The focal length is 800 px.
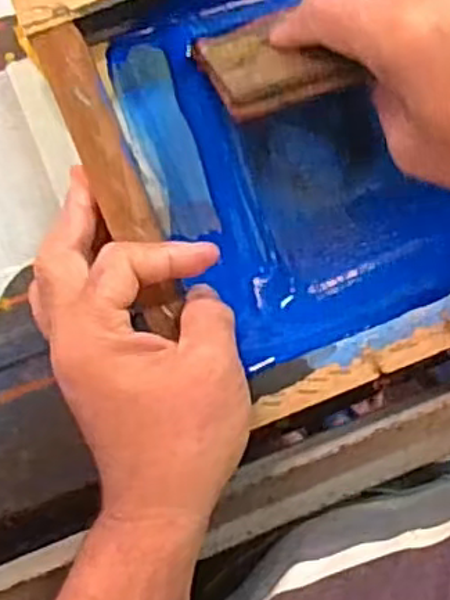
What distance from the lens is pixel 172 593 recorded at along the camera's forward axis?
36.6 centimetres

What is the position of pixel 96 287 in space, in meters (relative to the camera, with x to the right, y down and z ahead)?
(-0.058, -0.006, 0.367)

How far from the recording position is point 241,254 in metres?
0.449

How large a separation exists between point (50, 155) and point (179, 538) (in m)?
0.217

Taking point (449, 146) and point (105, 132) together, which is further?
point (105, 132)

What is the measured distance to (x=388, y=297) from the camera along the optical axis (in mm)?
448

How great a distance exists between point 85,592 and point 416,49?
0.271 m

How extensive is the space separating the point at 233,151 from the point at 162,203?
1.93 inches

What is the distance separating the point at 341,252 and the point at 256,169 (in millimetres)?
67

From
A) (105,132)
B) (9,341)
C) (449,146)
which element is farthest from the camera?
(9,341)

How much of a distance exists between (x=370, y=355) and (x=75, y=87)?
20.0 cm

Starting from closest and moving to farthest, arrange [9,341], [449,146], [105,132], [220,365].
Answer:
[449,146] < [220,365] < [105,132] < [9,341]

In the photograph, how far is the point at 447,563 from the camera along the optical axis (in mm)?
359

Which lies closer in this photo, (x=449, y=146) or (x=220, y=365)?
(x=449, y=146)

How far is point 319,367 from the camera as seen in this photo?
406mm

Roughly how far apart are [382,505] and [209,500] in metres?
0.134

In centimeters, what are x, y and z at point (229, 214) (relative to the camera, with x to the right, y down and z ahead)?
(0.3, -4.8, 45.0)

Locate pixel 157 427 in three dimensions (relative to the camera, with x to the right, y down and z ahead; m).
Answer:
(-0.029, 0.055, 0.355)

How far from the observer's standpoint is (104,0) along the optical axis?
407 millimetres

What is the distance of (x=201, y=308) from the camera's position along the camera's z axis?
39.3cm

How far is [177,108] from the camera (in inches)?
17.64

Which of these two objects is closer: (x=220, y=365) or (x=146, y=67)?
(x=220, y=365)

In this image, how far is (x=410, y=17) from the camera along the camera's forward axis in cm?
31.3
